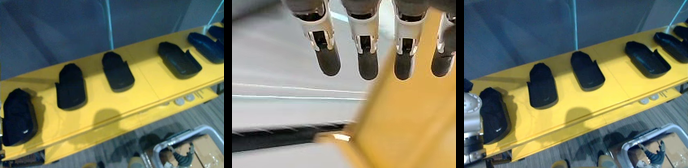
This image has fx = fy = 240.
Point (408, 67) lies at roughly 17.3 cm from the camera.
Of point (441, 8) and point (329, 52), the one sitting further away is point (329, 52).
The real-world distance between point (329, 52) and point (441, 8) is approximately 12.6 cm.
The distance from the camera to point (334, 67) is 18.6 cm.
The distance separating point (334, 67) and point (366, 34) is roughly 3.5 cm.
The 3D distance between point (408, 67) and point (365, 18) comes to 4.7 cm.
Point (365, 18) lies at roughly 15.2 cm from the camera.
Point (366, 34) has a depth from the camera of 16.9 cm.
